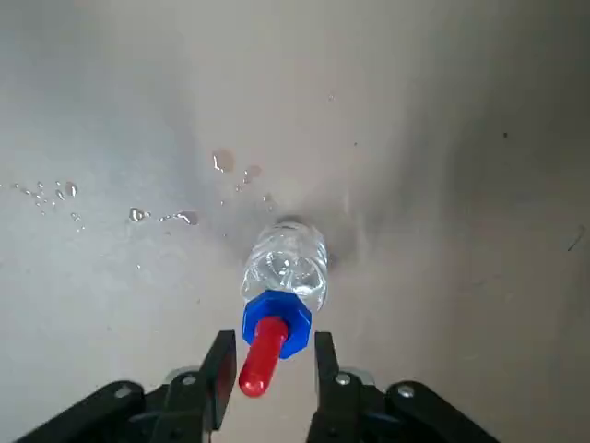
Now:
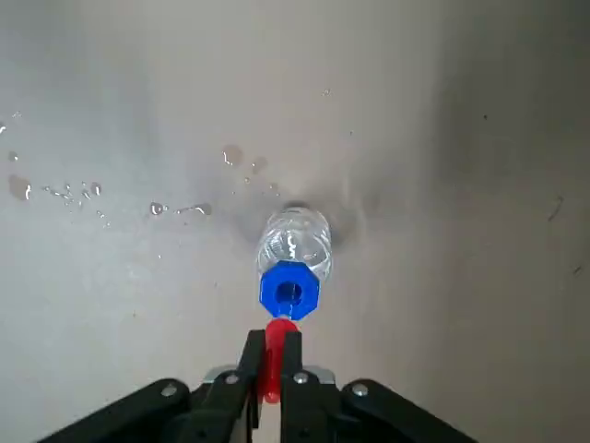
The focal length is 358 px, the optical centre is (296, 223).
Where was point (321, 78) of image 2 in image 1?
[325, 81]
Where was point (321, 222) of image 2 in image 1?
[317, 241]
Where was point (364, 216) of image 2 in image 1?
[365, 235]
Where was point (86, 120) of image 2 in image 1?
[62, 113]
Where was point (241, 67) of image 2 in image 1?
[237, 64]
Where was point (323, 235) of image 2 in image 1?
[318, 258]
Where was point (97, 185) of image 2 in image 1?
[72, 186]
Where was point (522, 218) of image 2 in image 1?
[537, 247]
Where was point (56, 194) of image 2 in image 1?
[27, 192]
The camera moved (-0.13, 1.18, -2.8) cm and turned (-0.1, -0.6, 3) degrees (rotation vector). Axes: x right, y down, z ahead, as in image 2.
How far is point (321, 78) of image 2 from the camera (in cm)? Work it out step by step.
Same point in image 1: (325, 81)
Lens distortion: small
Without the rotation = (325, 81) rotated by (0.1, 0.6, -3) degrees = (321, 79)
Parallax in y = 79 - 78 = 1 px, too small to triangulate
Estimated depth ≈ 27.2 cm
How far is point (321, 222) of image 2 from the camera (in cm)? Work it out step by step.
Same point in image 1: (317, 241)
Lens distortion: small
Without the rotation = (317, 241) rotated by (0.1, 0.6, -3) degrees = (322, 239)
Parallax in y = 239 - 222 = 17 px
Pixels from centre = 239 - 223 = 16 px
Depth = (focal length × move down - pixels from centre × move ahead) / parallax = (358 × 1.18 - 16 × (-2.8)) / 17 = (422.44 - (-44.8)) / 17 = 467.24 / 17 = 27.5 cm
